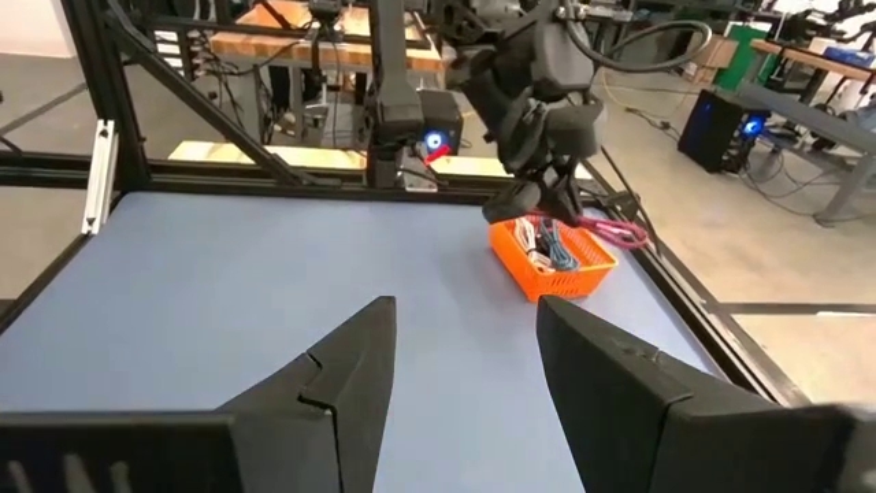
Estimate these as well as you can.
(1) How far forward of the tool tip is the orange tray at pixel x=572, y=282, along the tool axis? Measure in mm.
Solution: 375 mm
(2) Horizontal alignment with the orange tray requires moving which way, left or right?
Solution: right
